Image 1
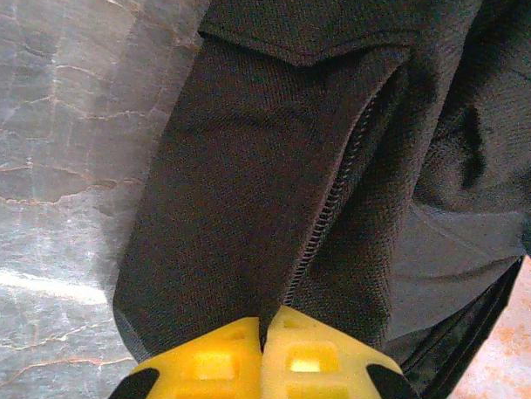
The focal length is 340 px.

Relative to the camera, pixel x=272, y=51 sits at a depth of 5.0 in.
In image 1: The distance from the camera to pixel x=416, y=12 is 3.7 in.
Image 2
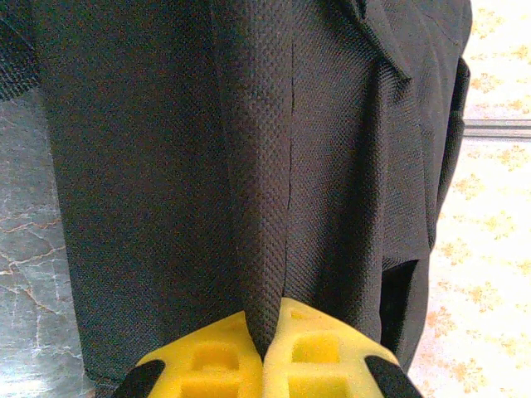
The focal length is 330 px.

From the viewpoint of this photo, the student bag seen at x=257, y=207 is 2.7 in away.
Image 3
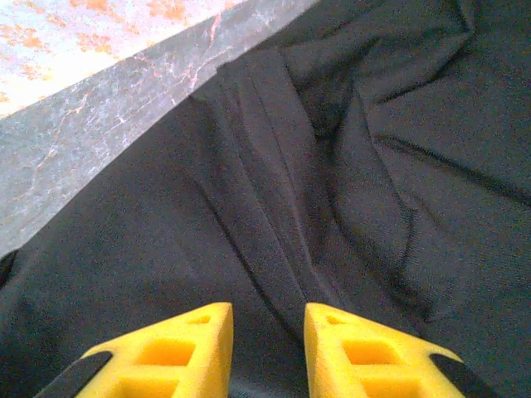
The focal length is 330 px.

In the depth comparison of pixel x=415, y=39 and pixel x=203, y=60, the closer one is pixel x=415, y=39.
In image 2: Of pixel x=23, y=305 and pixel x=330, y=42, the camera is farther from pixel x=23, y=305.
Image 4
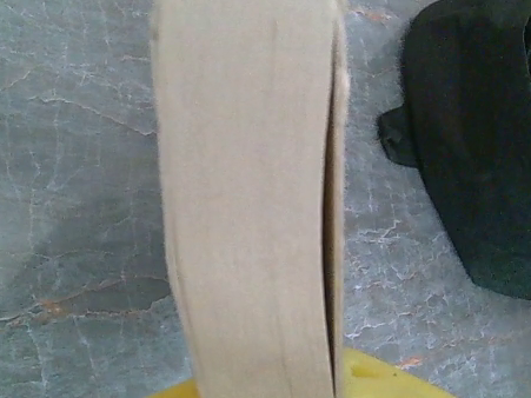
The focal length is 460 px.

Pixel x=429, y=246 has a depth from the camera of 13.6 in.
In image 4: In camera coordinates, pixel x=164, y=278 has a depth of 9.4 in.
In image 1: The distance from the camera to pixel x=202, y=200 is 5.5 in.
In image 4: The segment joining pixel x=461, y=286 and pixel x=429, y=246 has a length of 1.7 in.
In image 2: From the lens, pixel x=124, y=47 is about 4.4 in away.
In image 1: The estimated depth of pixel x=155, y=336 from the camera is 5.3 in.
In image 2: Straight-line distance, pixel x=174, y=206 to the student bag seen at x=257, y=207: 2.4 in.
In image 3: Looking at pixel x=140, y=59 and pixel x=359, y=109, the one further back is pixel x=140, y=59.
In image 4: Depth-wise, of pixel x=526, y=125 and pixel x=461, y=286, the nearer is pixel x=526, y=125.
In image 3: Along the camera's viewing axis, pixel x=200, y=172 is 8.2 in out.
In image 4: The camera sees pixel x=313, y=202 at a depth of 1.8 in.
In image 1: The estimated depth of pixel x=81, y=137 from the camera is 6.1 in.
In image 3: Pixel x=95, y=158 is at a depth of 19.6 in.
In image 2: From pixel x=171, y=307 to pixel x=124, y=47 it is 3.8 in.
